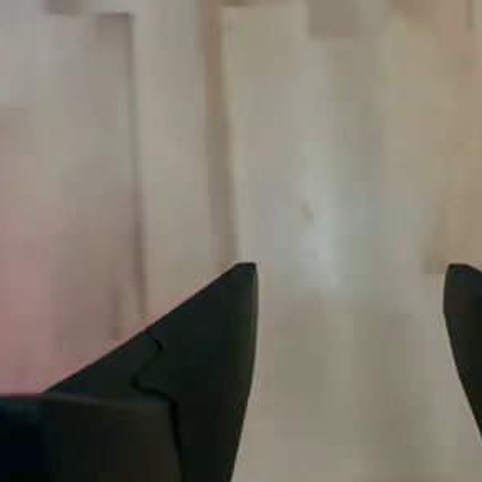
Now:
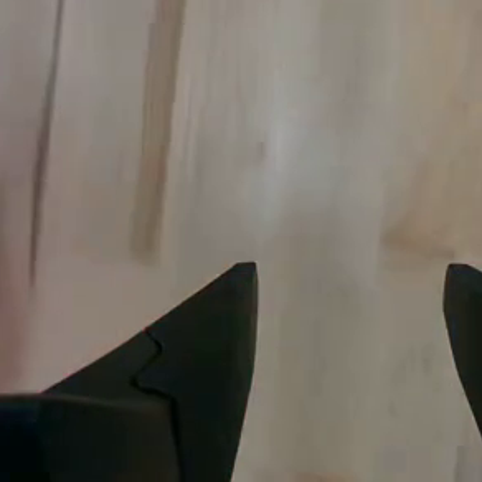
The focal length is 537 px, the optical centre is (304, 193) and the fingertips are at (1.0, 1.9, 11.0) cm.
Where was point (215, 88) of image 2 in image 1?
[263, 169]
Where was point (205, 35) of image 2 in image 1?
[248, 129]
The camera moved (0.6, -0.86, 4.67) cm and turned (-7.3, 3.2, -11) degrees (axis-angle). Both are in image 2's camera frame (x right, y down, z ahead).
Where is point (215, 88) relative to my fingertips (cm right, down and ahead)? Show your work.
Same point in image 1: (263, 169)
Lens distortion: small
Without the rotation = (263, 169) rotated by (7.3, -3.2, 11) degrees = (244, 89)
Disparity in x = 244 − 215 = 29 px
Pixels from centre = 244 − 304 = -60 px
Depth = (focal length × move right − pixels from centre × move ahead) ÷ disparity = (537 × 0.6 − (-60) × 4.67) ÷ 29 = (322.2 − (-280.2)) ÷ 29 = 602.4 ÷ 29 = 20.8 cm
Right of the camera = (x − centre x) × depth ÷ focal length = (215 − 304) × 20.8 ÷ 537 = -3.4 cm
Down from the camera = (y − centre y) × depth ÷ focal length = (88 − 193) × 20.8 ÷ 537 = -4.1 cm
Offset = (right, down, depth) − fingertips = (-3.4, -4.1, 20.8) − (1.0, 1.9, 11.0) = (-4.4, -6.0, 9.8) cm
Would the fingertips close on that exact spot? no
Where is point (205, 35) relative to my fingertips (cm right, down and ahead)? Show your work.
Same point in image 1: (248, 129)
Lens distortion: small
Without the rotation = (248, 129) rotated by (7.3, -3.2, 11) degrees = (236, 45)
Disparity in x = 236 − 205 = 31 px
Pixels from centre = 236 − 304 = -68 px
Depth = (focal length × move right − pixels from centre × move ahead) ÷ disparity = (537 × 0.6 − (-68) × 4.67) ÷ 31 = (322.2 − (-317.56)) ÷ 31 = 639.76 ÷ 31 = 20.6 cm
Right of the camera = (x − centre x) × depth ÷ focal length = (205 − 304) × 20.6 ÷ 537 = -3.8 cm
Down from the camera = (y − centre y) × depth ÷ focal length = (35 − 193) × 20.6 ÷ 537 = -6.1 cm
Offset = (right, down, depth) − fingertips = (-3.8, -6.1, 20.6) − (1.0, 1.9, 11.0) = (-4.8, -8.0, 9.6) cm
Would the fingertips close on that exact spot? no
